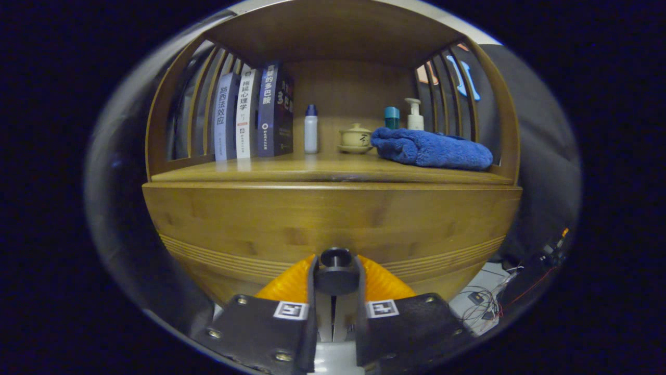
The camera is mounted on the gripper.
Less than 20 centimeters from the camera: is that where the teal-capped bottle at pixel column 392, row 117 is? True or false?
False
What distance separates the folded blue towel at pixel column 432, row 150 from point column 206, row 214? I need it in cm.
25.9 centimeters
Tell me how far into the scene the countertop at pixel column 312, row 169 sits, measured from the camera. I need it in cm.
14.3 centimeters
